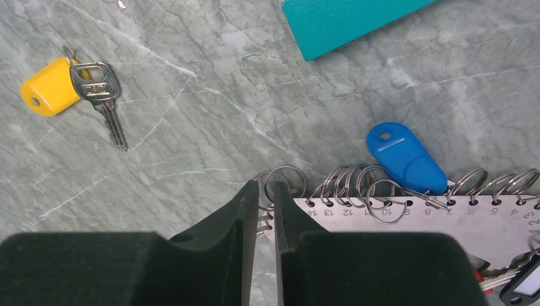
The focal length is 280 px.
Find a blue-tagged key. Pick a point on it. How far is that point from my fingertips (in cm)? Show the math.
Where the fingertips would meet: pixel (264, 186), depth ≈ 14.9 cm
Blue-tagged key: pixel (396, 149), depth ≈ 13.1 cm
Ahead = object depth - fingertip depth = 13.1 - 14.9 = -1.8 cm
Right of the fingertips ≈ 6.3 cm
Down from the fingertips ≈ -2.0 cm
Total distance = √(ahead² + right² + down²) = √((-1.8)² + 6.3² + (-2.0)²) = 6.9 cm
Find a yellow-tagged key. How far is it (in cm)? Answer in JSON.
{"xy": [48, 92], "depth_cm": 15.7}
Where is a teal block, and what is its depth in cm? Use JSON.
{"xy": [328, 22], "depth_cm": 10.7}
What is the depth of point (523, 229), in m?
0.142
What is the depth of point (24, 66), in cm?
15.8
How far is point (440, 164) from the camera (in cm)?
13.9
